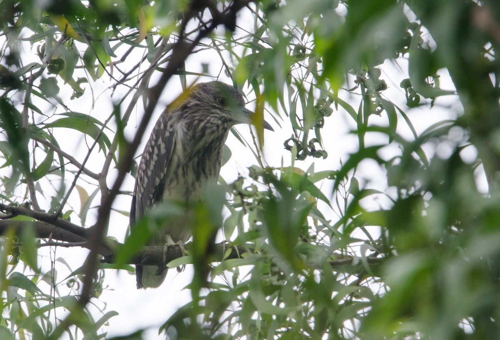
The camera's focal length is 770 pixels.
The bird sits 57.3 inches from the camera.
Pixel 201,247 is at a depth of 28.3 inches.
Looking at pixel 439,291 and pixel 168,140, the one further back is pixel 168,140.
